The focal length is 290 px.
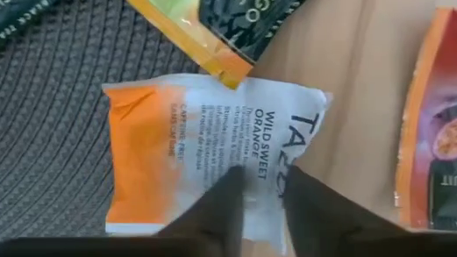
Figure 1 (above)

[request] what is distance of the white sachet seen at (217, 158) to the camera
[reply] Around 9.4 cm
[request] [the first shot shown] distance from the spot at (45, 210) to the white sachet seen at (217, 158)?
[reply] Around 7.2 cm
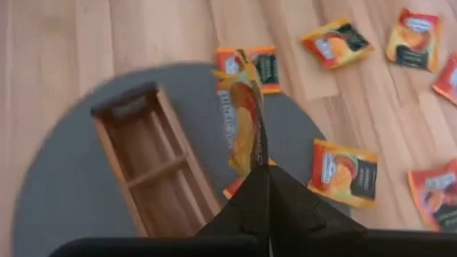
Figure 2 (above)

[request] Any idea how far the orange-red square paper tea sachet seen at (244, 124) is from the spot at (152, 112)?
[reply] Around 21.5 cm
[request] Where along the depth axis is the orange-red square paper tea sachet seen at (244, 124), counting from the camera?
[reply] Around 14.7 cm
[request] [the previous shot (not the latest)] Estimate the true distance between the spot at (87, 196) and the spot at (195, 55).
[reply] Around 6.8 cm
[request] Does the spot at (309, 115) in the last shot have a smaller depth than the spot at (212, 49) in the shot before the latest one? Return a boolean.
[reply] False
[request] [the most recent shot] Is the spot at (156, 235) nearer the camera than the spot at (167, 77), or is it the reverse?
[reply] The spot at (156, 235)
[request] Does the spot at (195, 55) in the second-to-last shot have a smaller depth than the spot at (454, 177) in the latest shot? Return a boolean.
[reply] True
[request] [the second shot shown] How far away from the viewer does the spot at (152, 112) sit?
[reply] Around 33.9 cm
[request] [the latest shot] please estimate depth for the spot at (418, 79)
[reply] Around 34.8 cm
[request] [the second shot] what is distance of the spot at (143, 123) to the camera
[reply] Around 33.8 cm
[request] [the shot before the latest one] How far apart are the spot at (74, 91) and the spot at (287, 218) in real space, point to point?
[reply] Around 8.6 cm
